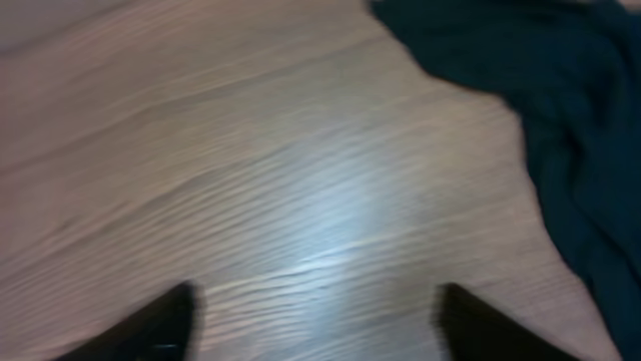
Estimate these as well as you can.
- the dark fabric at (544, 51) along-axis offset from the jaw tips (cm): 26.9
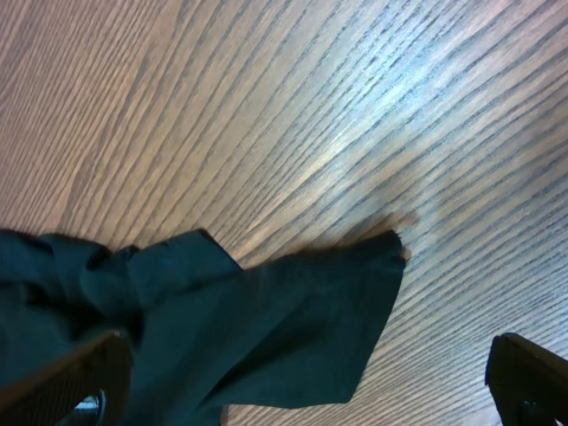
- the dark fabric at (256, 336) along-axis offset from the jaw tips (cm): 10.6
